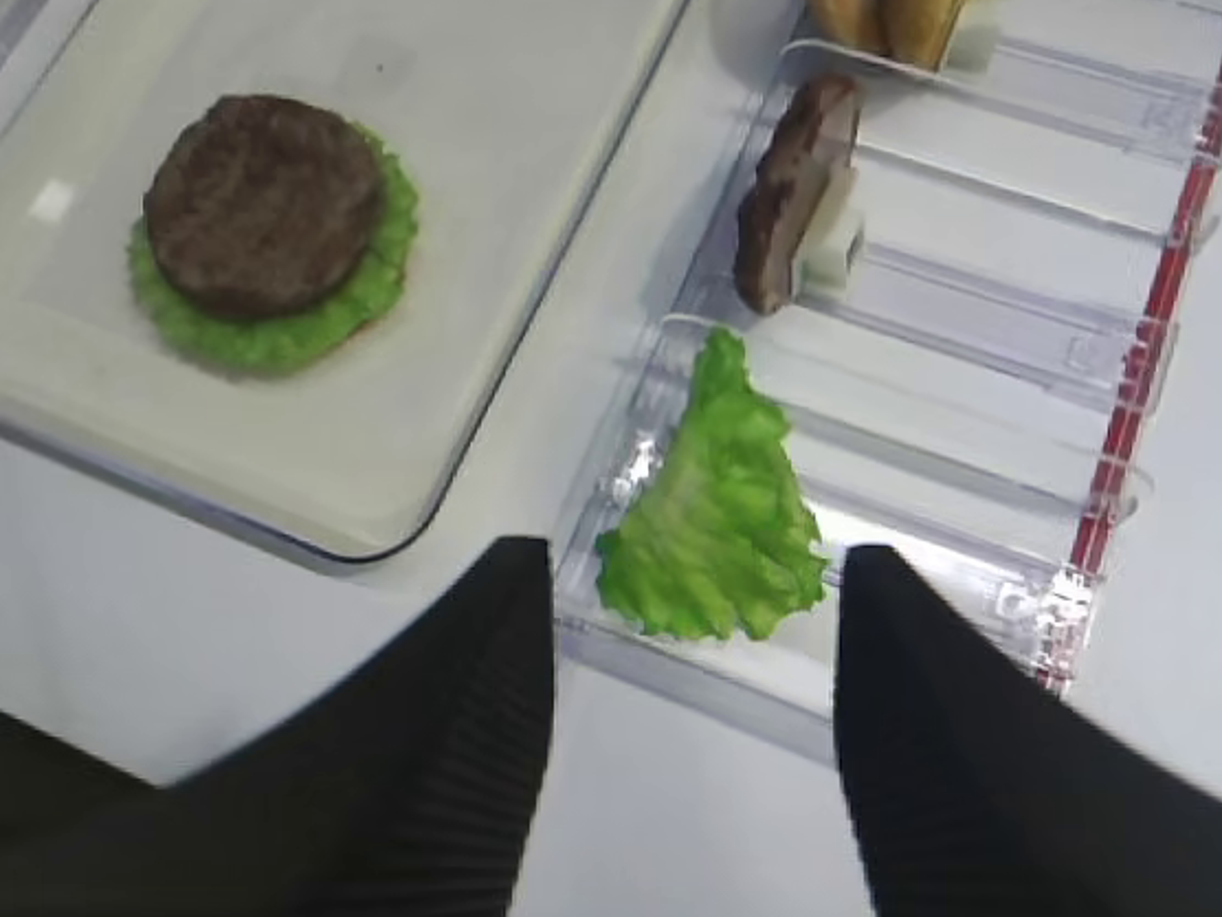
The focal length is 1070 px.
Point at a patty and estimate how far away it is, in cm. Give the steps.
Location: (267, 199)
Endpoints: (211, 312), (313, 108)
Size in the image = √((313 − 211)² + (312 − 108)²) = 228 px
Physical size ≈ 9.1 cm
Depth = focal length × physical size / size in the image = 1070 × 9.1 / 228 = 42.7 cm
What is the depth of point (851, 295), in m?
0.431
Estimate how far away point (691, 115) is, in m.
0.464
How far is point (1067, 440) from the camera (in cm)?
40.5
